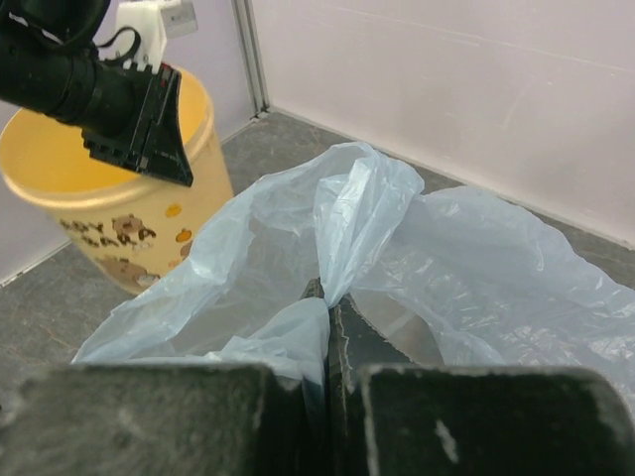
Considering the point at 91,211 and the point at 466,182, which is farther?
the point at 466,182

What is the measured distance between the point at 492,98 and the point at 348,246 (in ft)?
2.112

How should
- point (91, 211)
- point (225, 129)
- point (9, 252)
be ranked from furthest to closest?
point (225, 129), point (9, 252), point (91, 211)

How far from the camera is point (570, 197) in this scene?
668 millimetres

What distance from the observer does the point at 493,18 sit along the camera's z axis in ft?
1.946

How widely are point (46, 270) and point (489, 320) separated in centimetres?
72.2

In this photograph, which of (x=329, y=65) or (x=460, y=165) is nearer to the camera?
(x=460, y=165)

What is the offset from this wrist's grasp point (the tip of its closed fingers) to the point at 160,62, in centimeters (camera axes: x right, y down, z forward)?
(-13.4, -16.3, 21.2)

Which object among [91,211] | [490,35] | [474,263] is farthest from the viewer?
[490,35]

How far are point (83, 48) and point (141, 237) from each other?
7.80 inches

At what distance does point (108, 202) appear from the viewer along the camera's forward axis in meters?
0.405

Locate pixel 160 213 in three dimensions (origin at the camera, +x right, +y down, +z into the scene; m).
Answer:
(-0.162, -0.025, 0.448)

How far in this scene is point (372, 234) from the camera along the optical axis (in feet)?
0.394

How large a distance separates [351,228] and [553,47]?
1.970 ft

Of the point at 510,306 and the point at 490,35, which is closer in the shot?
the point at 510,306

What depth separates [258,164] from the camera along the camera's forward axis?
2.756 ft

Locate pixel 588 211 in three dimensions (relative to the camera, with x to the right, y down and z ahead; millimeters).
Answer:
(429, -41, 660)

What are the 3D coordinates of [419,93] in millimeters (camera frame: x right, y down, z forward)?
(177, -251, 739)

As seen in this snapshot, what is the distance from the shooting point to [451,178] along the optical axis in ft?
2.508

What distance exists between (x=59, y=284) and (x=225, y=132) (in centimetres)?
44.9

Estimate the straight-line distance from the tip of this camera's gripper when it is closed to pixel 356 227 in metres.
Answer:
0.038

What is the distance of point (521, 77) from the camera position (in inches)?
24.17

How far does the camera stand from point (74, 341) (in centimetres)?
59.1

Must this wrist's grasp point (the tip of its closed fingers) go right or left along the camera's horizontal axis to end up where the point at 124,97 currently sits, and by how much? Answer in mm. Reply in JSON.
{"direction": "left", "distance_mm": 160}

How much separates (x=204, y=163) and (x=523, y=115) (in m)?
0.481

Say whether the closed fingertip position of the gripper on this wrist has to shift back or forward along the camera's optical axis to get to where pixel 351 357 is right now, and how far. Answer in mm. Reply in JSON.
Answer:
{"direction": "back", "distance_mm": 71}

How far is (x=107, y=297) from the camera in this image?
0.639m
